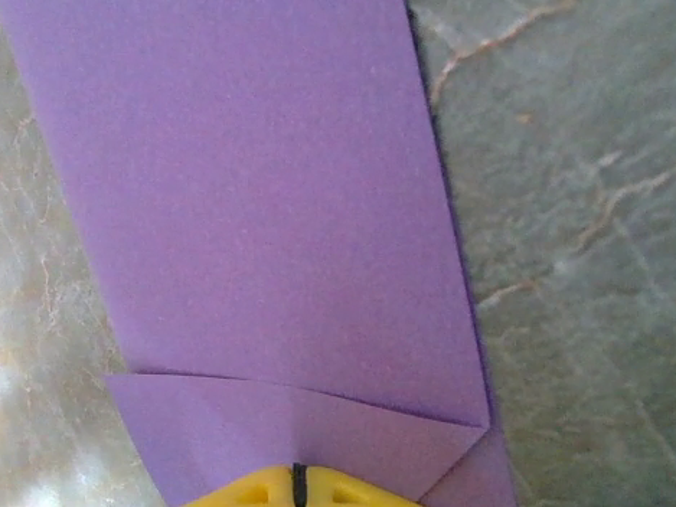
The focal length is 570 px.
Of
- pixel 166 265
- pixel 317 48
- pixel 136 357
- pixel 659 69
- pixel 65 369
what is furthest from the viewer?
pixel 65 369

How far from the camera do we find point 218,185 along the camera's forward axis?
8.4 centimetres

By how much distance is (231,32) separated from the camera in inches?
2.86

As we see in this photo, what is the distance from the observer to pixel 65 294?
15.4 cm

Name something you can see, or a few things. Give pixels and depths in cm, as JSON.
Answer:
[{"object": "paper", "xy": [261, 202], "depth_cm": 7.8}]

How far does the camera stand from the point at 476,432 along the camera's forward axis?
0.064 metres

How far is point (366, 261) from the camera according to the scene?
0.068 metres

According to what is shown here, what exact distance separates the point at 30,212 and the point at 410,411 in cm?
13.1

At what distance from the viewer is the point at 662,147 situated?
0.144 feet

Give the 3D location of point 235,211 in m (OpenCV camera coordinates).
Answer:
(-0.015, -0.006, 0.083)

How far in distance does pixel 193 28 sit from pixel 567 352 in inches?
2.45

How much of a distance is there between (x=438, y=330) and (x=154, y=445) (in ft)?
0.318

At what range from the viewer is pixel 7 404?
10.92 inches

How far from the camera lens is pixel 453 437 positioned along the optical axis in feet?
0.218

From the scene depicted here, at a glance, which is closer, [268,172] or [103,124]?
[268,172]

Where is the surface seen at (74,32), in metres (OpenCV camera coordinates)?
(-0.048, -0.040, 0.102)

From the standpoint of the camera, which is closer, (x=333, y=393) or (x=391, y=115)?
(x=391, y=115)
